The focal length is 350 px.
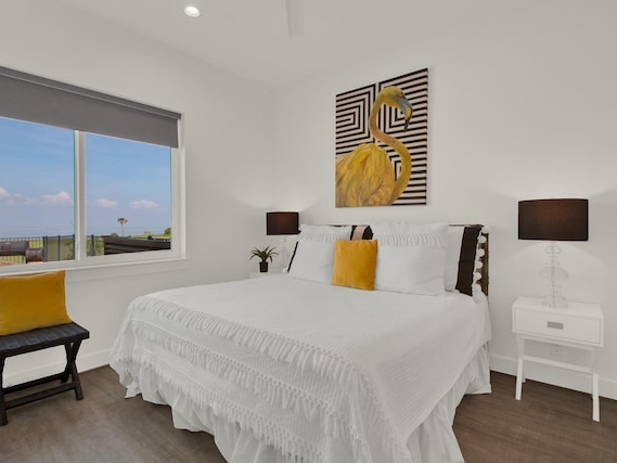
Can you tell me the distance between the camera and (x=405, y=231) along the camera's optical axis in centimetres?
280

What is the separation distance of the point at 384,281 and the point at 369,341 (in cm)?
115

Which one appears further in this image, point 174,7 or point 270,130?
point 270,130

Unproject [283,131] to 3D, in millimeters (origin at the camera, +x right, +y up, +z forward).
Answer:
(-309, 1237, 4276)

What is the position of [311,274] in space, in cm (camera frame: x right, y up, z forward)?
(3, -37, 296)

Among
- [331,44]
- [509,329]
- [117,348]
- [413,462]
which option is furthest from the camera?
[331,44]

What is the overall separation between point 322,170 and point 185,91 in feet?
5.33

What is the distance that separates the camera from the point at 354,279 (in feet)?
8.66

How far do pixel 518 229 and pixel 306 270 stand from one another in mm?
1628

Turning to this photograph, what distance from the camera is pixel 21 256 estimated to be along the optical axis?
2.58m

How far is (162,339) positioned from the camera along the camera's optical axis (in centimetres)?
204

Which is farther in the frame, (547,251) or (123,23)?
(123,23)

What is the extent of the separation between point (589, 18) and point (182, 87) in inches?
132

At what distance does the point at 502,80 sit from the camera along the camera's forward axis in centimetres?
272

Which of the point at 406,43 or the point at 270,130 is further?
the point at 270,130

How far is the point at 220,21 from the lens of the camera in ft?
9.56

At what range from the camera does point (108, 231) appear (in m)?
3.07

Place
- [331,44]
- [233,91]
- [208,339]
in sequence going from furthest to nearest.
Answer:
[233,91] > [331,44] > [208,339]

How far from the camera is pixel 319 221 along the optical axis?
12.9ft

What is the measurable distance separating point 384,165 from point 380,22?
1.22 metres

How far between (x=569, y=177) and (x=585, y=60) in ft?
2.64

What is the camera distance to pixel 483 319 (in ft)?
8.22

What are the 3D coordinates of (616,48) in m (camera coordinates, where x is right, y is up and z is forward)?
(2.04, 1.22, 2.30)
